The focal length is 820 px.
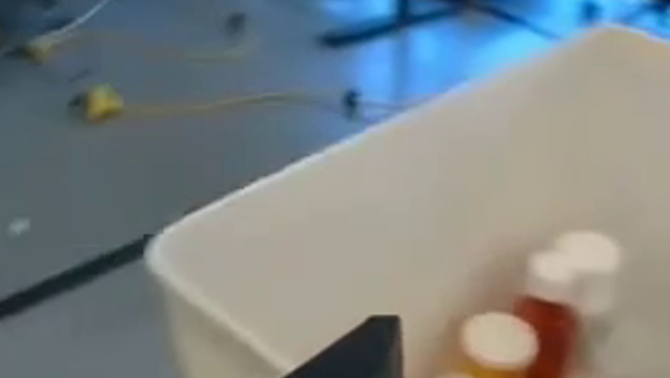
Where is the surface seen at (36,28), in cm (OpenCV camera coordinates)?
(-104.6, -56.9, 310.0)

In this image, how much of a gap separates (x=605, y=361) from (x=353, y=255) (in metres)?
0.229

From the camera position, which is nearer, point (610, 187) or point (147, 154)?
point (610, 187)

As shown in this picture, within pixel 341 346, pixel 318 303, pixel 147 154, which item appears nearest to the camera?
pixel 341 346

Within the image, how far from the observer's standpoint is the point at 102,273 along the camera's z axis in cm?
198.5

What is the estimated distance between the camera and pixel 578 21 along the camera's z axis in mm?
3171

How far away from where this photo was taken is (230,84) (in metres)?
2.796

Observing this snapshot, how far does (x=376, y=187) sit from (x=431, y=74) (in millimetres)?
2511

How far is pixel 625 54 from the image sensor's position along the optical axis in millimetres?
524

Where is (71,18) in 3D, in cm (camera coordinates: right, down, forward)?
(-95.8, -62.9, 320.8)

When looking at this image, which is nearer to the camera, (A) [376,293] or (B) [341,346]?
(B) [341,346]

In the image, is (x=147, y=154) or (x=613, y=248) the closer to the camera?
(x=613, y=248)

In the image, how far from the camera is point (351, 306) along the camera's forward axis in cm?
44.4

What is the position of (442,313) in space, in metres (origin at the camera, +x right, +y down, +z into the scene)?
(0.069, 0.079, 0.510)

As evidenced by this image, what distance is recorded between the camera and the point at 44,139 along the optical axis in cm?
249.2

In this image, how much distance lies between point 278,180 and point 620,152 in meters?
0.277

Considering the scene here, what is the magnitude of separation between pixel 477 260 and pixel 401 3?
282.7 centimetres

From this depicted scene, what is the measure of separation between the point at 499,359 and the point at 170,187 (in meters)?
1.883

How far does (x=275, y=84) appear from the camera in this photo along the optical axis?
2801 mm

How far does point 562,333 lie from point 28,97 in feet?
8.165

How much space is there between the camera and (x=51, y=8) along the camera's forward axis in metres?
3.189

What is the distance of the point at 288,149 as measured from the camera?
2459 mm

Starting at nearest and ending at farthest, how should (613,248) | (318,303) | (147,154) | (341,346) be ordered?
(341,346) → (318,303) → (613,248) → (147,154)
